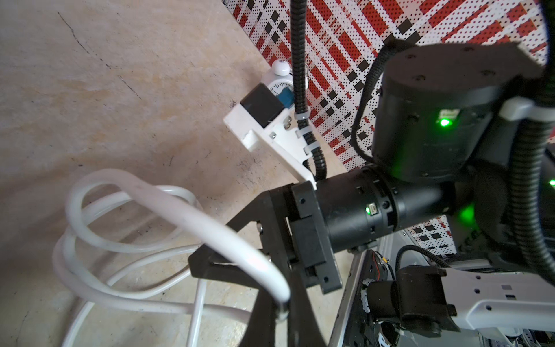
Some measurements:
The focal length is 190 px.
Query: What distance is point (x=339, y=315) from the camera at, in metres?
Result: 0.35 m
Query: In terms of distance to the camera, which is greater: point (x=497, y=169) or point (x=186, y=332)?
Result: point (x=186, y=332)
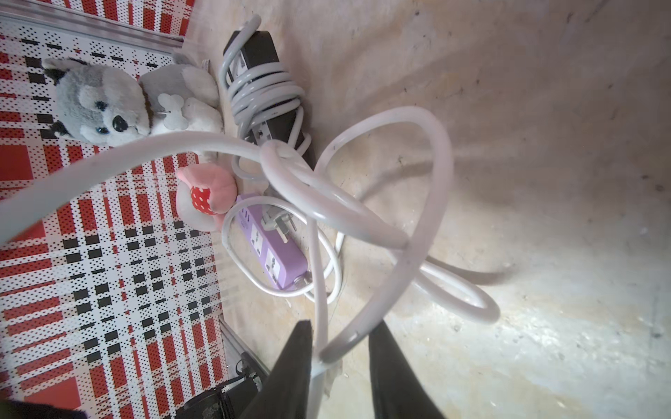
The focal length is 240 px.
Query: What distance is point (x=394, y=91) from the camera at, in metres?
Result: 0.17 m
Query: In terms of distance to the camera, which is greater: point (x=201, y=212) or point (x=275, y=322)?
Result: point (x=201, y=212)
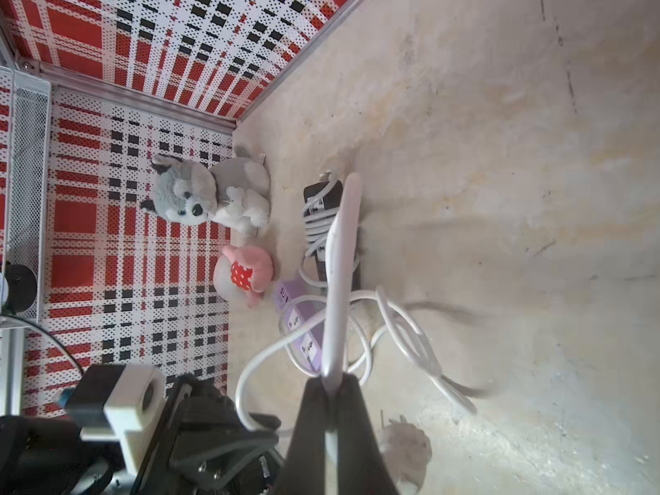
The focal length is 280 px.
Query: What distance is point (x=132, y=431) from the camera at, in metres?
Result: 0.20 m
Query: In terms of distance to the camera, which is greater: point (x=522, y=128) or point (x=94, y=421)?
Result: point (x=522, y=128)
